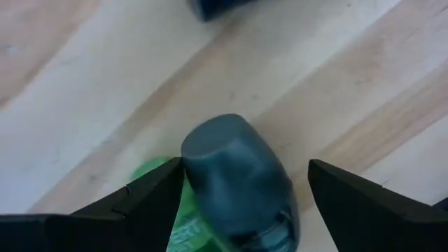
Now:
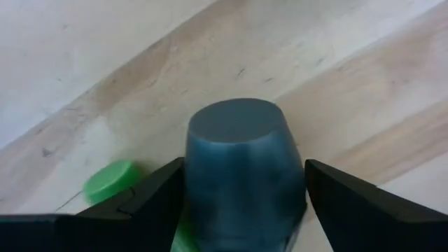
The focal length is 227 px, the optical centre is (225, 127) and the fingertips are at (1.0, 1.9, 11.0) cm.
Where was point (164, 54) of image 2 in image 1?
[170, 91]
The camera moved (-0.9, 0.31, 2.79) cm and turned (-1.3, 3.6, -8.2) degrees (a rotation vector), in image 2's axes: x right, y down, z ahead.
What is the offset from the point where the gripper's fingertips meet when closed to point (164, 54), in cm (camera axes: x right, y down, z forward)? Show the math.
Match in image 1: (170, 91)
Lens distortion: small
With the camera's turn undone = (170, 91) rotated by (1.3, -3.6, 8.2) degrees = (161, 76)
Shift in y = 76 − 54 = 22 px
Pixels from centre = 76 − 127 = -51 px
Depth = (focal length × move down − pixels from centre × move ahead) / shift = (227 × 0.31 − (-51) × 2.79) / 22 = (70.37 − (-142.29)) / 22 = 212.66 / 22 = 9.7 cm
Right of the camera = (x − centre x) × depth / focal length = (164 − 225) × 9.7 / 227 = -2.6 cm
Down from the camera = (y − centre y) × depth / focal length = (54 − 127) × 9.7 / 227 = -3.1 cm
From the fingertips = (right, down, depth) − fingertips = (-2.6, -3.1, 9.7) − (1.0, 1.9, 11.0) = (-3.6, -5.0, -1.3) cm
Between the fingers? no
